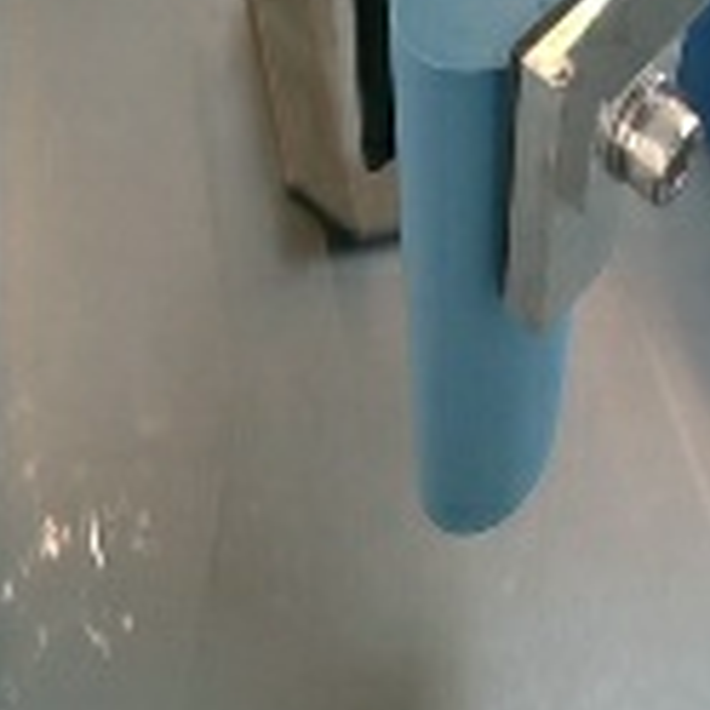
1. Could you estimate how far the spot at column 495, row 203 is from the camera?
Roughly 5.1 in.
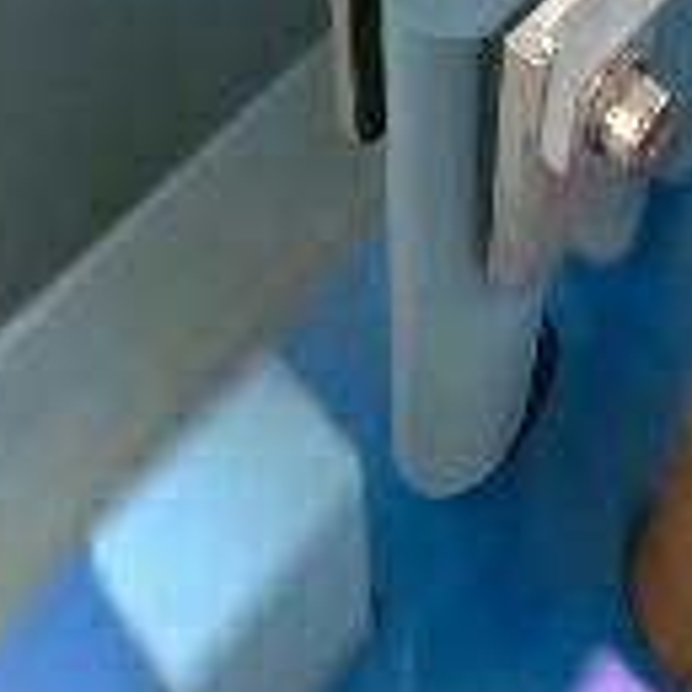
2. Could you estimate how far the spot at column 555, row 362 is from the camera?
Roughly 8.2 in.
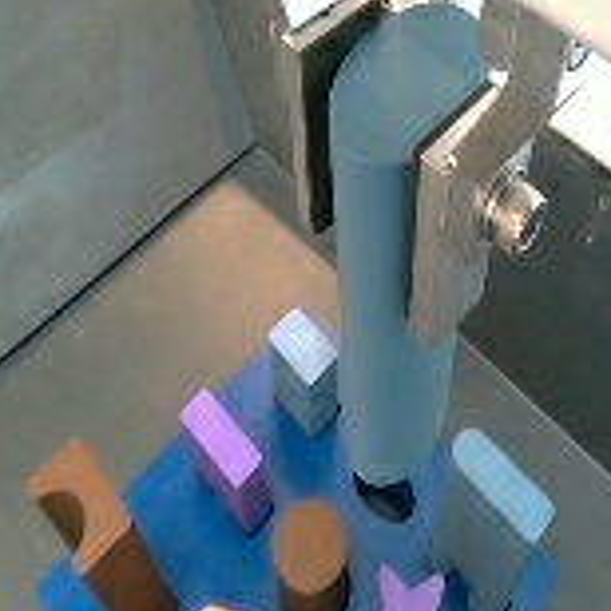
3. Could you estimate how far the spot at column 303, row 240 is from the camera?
Roughly 22.2 in.
